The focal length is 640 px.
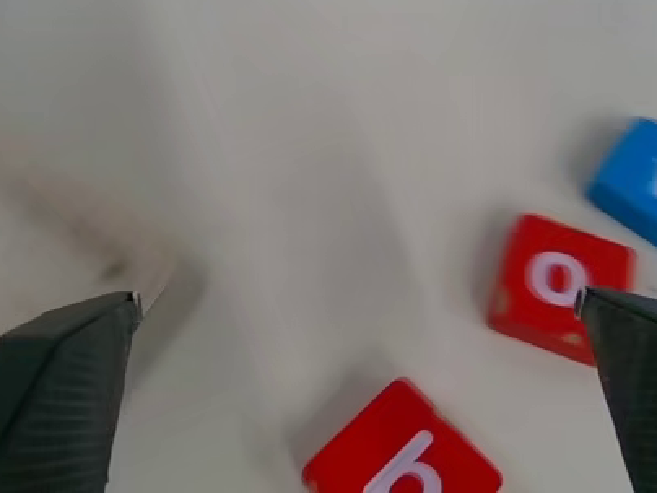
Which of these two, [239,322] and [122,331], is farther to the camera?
[239,322]

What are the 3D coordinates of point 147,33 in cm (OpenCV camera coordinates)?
(-5.7, -6.6, 20.1)

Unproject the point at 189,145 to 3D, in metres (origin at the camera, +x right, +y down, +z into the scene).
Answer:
(-0.040, -0.029, 0.183)

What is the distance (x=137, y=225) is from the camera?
0.562 feet

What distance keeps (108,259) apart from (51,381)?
0.325 ft

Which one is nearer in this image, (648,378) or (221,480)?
(648,378)

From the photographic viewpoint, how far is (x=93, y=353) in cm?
8.4

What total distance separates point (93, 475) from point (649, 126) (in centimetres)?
17.0

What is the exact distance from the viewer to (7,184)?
0.569 feet

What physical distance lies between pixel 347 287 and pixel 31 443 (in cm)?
10.8

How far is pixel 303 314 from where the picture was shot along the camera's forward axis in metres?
0.16

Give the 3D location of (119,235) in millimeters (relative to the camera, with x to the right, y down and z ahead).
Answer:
(-55, -3, 170)

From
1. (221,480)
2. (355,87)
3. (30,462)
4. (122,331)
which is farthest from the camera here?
(355,87)

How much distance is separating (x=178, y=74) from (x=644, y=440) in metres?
0.16

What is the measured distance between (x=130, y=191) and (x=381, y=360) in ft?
0.27

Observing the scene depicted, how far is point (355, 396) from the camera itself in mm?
153

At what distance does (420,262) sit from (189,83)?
0.09m

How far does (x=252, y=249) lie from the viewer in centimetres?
17.1

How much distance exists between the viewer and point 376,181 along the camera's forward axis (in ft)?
0.60

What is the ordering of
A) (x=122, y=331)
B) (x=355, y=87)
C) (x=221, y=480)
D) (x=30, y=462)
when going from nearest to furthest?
1. (x=30, y=462)
2. (x=122, y=331)
3. (x=221, y=480)
4. (x=355, y=87)

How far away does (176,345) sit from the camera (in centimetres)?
15.7

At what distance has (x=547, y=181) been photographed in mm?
184
